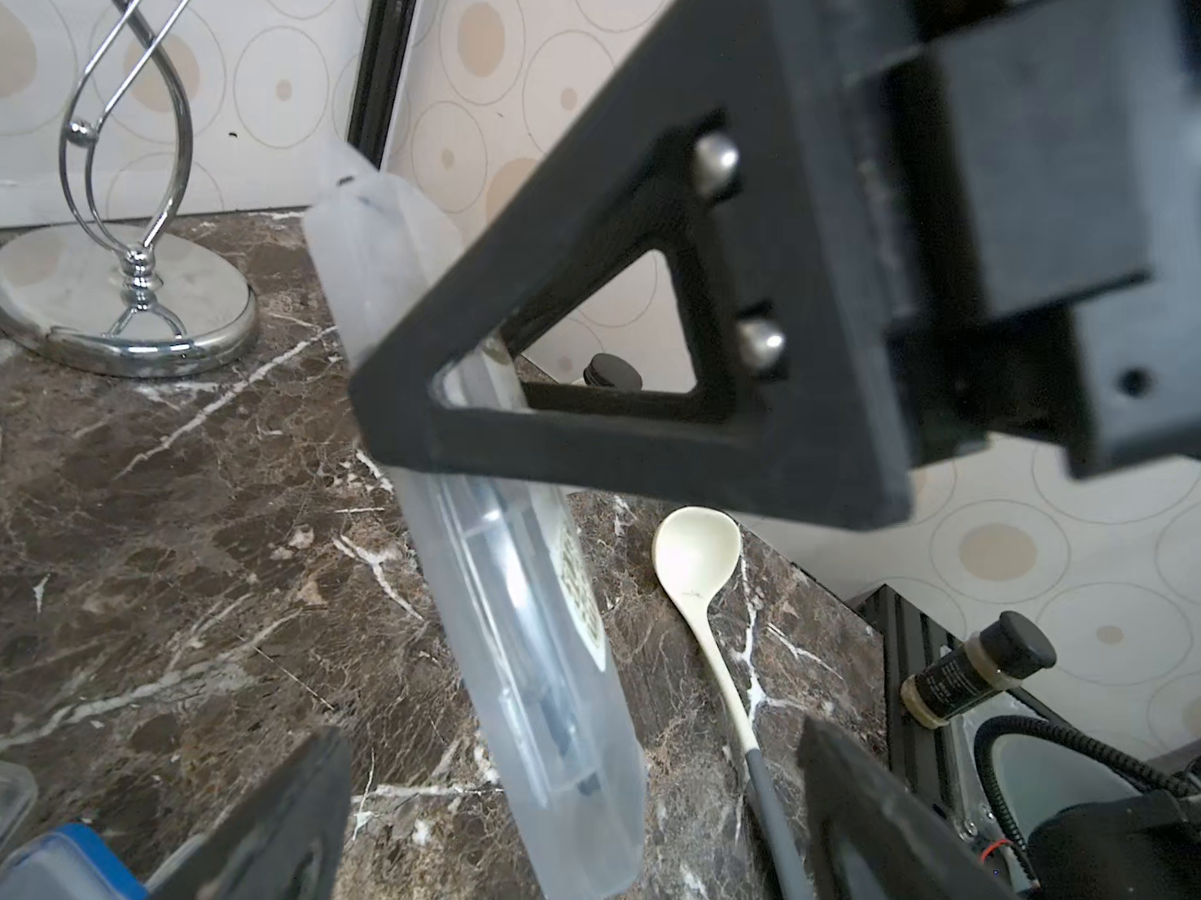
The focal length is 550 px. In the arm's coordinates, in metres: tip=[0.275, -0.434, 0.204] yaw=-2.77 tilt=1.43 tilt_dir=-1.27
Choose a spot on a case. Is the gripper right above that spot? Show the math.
Case: pixel (517, 618)
Where the gripper would land: (572, 754)
Gap right in the image ≈ -0.015 m
Gap up in the image ≈ 0.018 m
Image right, in the arm's axes = (cos(yaw), sin(yaw)) = (cos(-2.77), sin(-2.77)) = (-0.932, -0.363)
Image up, in the arm's axes = (-sin(yaw), cos(yaw)) = (0.363, -0.932)
Move = gap right · image right + gap up · image up = -0.015 · (-0.932, -0.363) + 0.018 · (0.363, -0.932) = (0.021, -0.011) m
Target = tip + move = (0.275, -0.434) + (0.021, -0.011) = (0.296, -0.445) m
Distance to move = √(0.021² + (-0.011)²) = 0.024 m
Lined up (within 0.02 m)? 0.024 ≥ 0.02, so no
